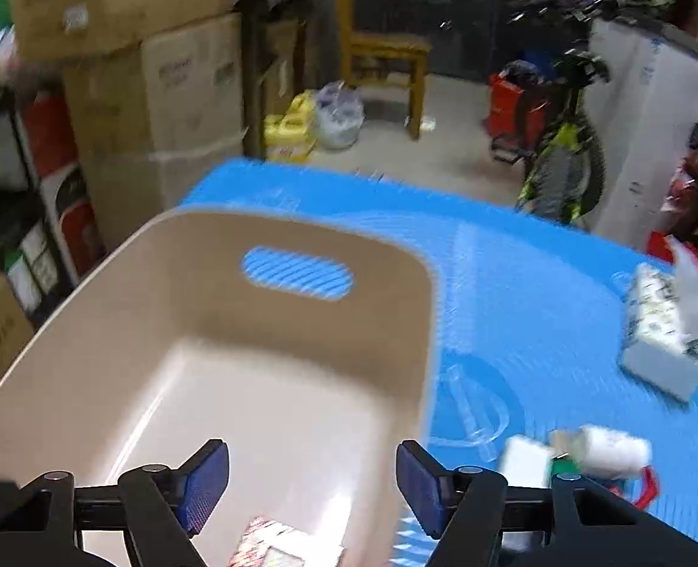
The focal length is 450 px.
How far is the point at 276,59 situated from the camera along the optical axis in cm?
132.8

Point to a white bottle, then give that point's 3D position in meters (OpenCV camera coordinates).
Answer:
(613,446), at (0.193, 0.109, 0.266)

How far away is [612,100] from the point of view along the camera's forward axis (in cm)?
128.2

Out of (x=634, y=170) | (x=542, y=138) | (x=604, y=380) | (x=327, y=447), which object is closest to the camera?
(x=327, y=447)

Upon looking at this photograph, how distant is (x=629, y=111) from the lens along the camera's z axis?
3.811ft

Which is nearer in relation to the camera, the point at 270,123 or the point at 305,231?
the point at 305,231

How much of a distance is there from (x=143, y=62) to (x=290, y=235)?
2.193 ft

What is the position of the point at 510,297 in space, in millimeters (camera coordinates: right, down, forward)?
(164, 11, 436)

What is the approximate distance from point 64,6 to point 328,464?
33.38 inches

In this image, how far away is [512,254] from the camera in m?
0.49

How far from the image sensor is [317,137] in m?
1.67

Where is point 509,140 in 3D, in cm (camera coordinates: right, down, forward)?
(38.5, -35.1, 99.7)

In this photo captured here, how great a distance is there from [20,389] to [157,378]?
13.6 centimetres

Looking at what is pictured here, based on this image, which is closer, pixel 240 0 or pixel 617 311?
pixel 617 311

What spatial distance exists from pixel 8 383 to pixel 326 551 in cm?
19.2

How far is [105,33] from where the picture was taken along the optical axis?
0.61m

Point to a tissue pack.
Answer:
[664,340]

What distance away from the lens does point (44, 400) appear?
205 millimetres

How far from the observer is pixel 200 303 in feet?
1.11

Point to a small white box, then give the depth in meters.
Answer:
(526, 457), 0.274 meters
